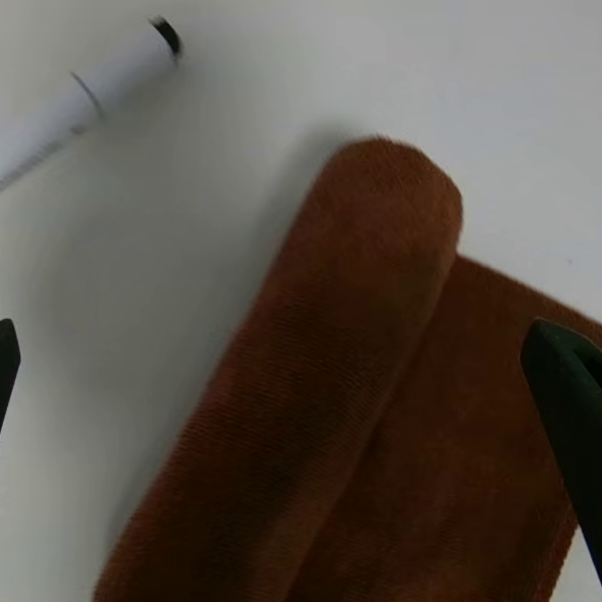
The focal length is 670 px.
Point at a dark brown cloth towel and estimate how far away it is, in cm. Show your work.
Pixel: (325, 585)
Opposite edges: (209, 383), (558, 574)
Size in the image = √((558 − 209)² + (574 − 383)²) = 398 px
True size ≈ 11.8 cm
Depth = focal length × true size ÷ size in the image = 670 × 11.8 ÷ 398 = 19.9 cm
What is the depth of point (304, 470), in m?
0.179
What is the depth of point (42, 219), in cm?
23.1
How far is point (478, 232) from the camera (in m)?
0.242
